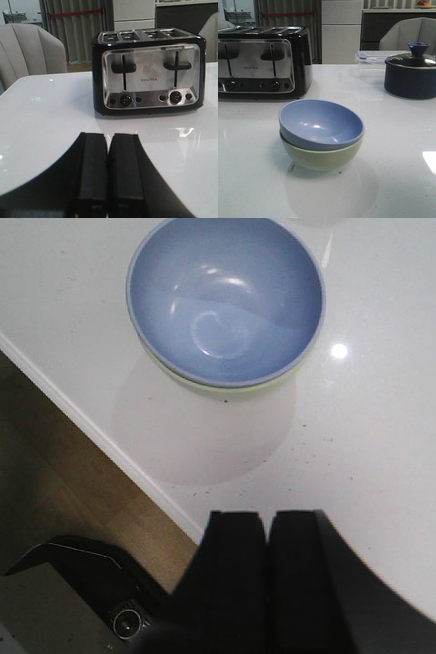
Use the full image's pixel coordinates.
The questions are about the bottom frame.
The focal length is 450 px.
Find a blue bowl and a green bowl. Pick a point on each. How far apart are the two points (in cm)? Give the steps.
Blue bowl: at (225, 295), depth ≈ 36.7 cm
Green bowl: at (210, 385), depth ≈ 29.5 cm
Offset across the image ≈ 7.9 cm
Depth offset = 36.7 - 29.5 = 7.2 cm
Distance = √(offset across the image² + depth offset²) = √(7.9² + 7.2²) = 10.7 cm
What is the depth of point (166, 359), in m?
0.289
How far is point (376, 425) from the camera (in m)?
0.357
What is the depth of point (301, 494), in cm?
33.4
